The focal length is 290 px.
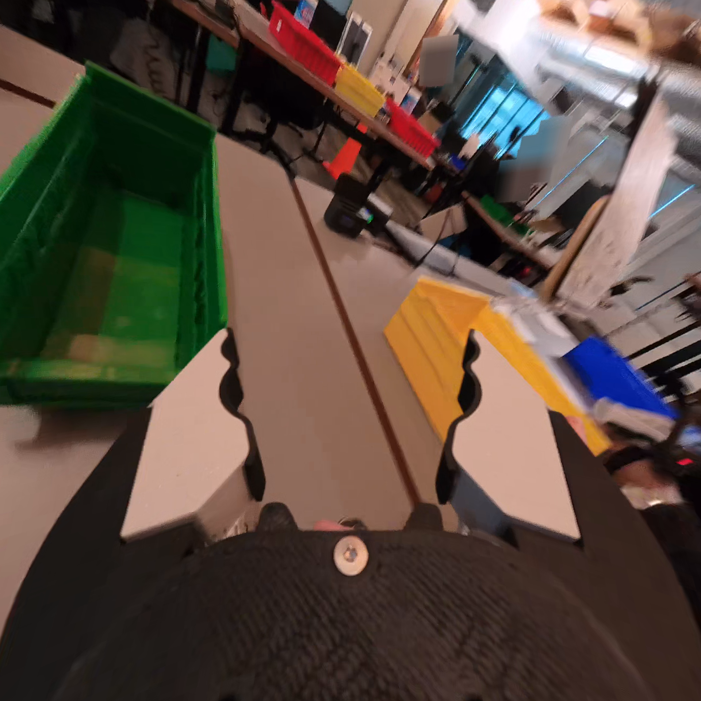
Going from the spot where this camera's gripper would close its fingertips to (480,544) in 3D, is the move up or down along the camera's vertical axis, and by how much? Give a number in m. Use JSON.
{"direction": "down", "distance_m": 0.048}

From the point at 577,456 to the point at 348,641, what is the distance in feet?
0.21

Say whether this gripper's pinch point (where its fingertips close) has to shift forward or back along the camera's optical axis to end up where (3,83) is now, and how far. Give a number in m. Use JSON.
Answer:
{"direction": "forward", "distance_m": 0.178}

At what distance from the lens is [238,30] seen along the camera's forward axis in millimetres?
1234

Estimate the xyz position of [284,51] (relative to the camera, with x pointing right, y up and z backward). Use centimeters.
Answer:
(-29.6, 134.1, -131.9)

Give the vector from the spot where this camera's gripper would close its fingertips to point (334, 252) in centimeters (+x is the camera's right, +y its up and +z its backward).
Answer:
(-2.9, 16.2, -37.9)

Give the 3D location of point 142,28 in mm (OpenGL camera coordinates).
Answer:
(-1476, 2283, -2084)

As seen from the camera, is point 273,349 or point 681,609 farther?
point 273,349

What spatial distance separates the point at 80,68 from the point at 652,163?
110.8cm

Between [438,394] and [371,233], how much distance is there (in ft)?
1.50

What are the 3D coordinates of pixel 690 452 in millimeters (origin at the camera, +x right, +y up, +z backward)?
(521, -157, -450)

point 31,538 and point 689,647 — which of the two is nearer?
point 689,647

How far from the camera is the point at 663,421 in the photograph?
522mm

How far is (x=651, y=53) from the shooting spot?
12.696 ft

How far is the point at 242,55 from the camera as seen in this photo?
1.36 metres

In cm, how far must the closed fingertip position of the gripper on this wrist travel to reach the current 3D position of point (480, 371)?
7.3

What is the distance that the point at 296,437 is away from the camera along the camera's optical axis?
0.26m

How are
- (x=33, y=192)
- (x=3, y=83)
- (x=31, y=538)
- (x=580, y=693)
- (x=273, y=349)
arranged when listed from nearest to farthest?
(x=580, y=693)
(x=31, y=538)
(x=33, y=192)
(x=273, y=349)
(x=3, y=83)

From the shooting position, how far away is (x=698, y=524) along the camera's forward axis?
41.0 cm

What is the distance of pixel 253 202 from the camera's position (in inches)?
18.65

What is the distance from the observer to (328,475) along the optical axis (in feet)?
0.84

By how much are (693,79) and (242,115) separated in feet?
17.54

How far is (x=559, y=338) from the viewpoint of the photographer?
3.558 ft

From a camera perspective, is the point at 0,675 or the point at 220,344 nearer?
the point at 0,675

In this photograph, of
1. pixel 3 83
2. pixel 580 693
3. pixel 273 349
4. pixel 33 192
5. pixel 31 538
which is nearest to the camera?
pixel 580 693

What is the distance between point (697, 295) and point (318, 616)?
2796 mm

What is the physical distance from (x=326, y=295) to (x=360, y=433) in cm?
21.0
